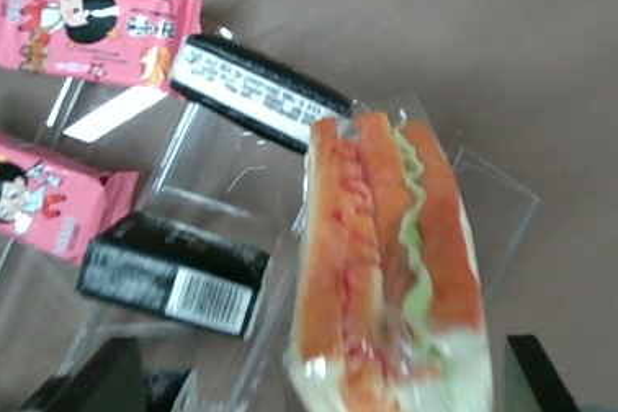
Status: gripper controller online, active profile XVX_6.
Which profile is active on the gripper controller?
The active profile is XVX_6.

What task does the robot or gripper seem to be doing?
Picking or placing packaged food items

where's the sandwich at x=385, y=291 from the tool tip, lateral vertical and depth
14 mm right, 8 mm up and 13 mm forward, gripper frame.

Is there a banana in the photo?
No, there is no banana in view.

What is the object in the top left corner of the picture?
A pink snack packet

